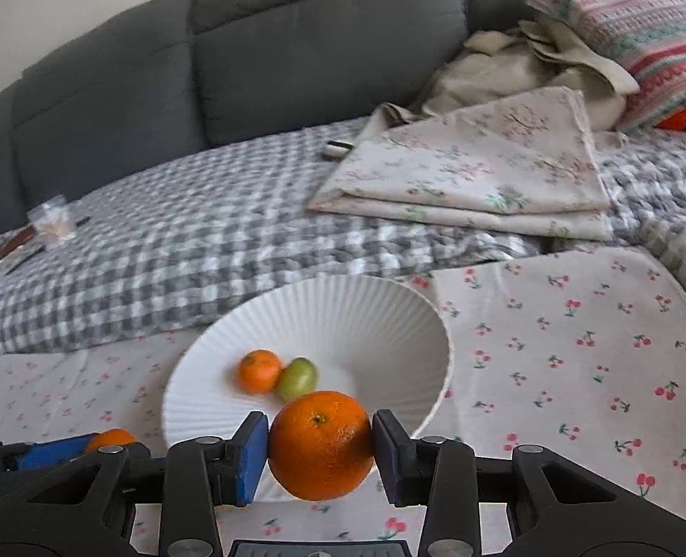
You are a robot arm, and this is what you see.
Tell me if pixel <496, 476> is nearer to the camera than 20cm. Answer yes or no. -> Yes.
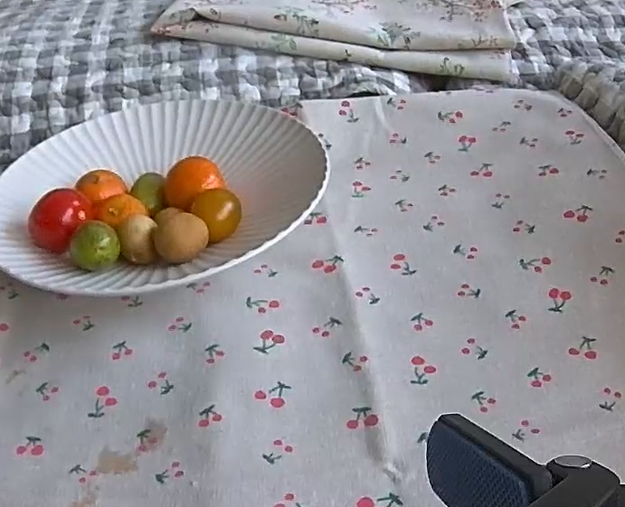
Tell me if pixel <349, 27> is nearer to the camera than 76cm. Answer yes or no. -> Yes.
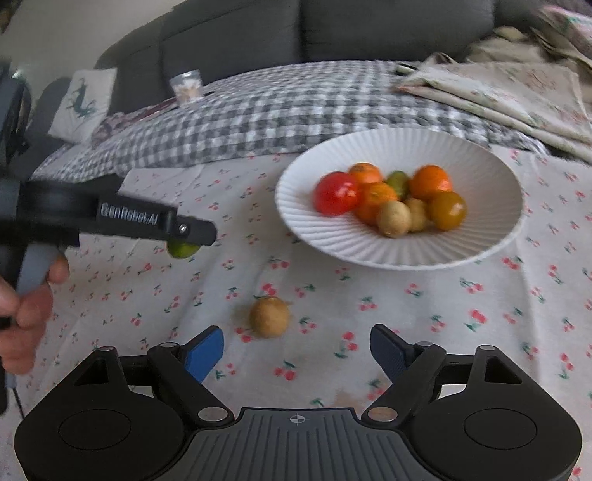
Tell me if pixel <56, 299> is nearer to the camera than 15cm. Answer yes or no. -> No.
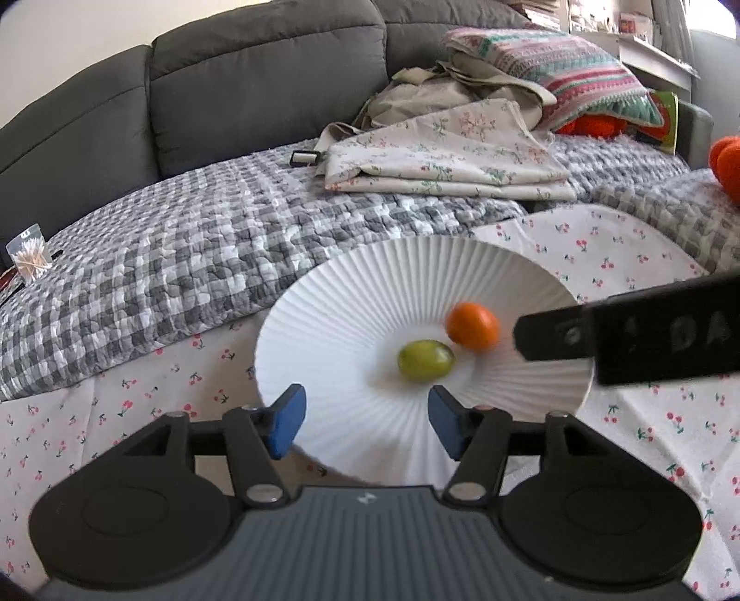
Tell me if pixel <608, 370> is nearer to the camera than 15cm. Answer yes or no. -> Yes.
